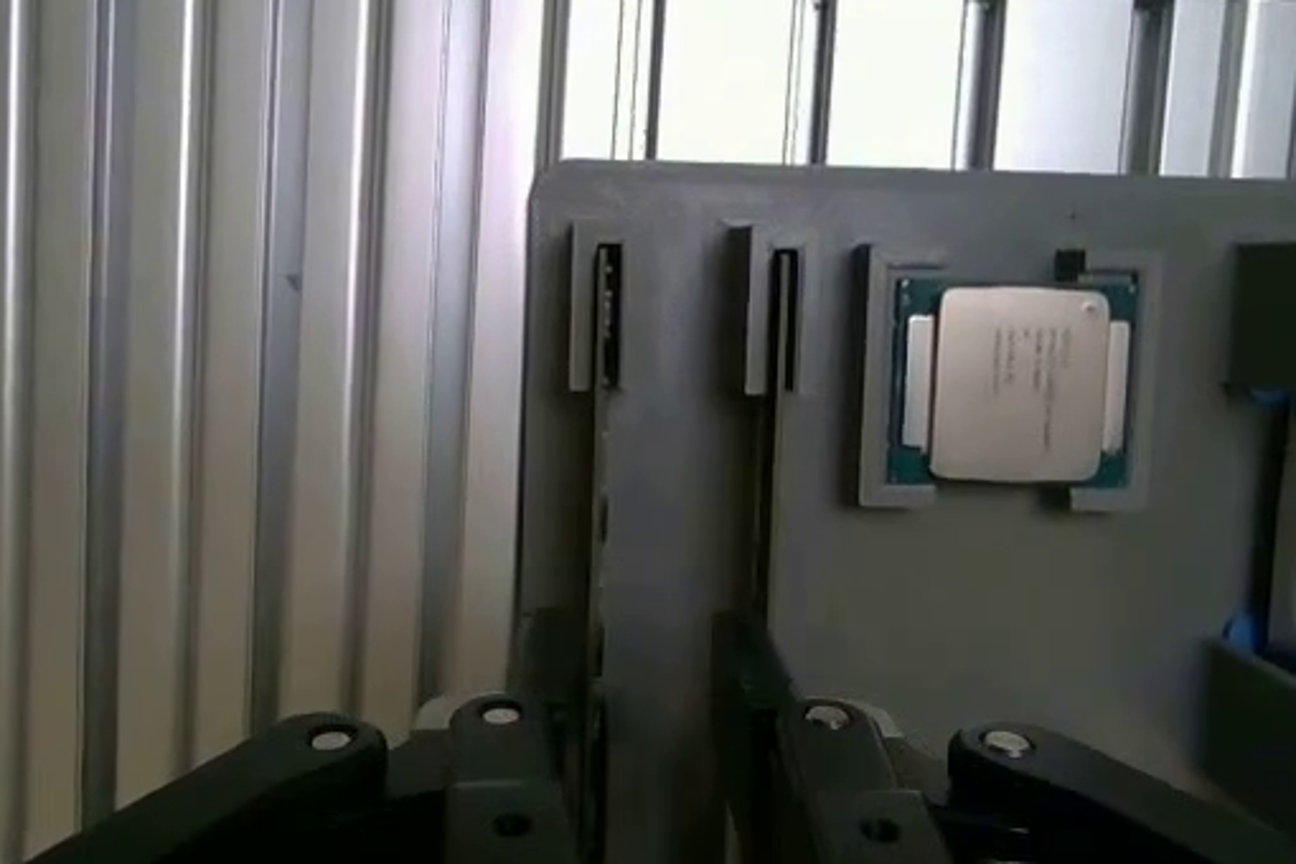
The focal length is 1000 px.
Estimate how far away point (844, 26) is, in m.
0.232
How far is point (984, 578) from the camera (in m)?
0.232
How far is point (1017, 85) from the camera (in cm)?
23.3
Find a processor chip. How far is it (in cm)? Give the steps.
Pixel: (1022, 354)
Endpoints: (1020, 288), (1020, 481)
Size in pixels = 481 - 288 = 193 px
Actual size ≈ 4.2 cm
Distance = focal length · actual size / size in pixels = 1000 · 4.2 / 193 = 21.8 cm
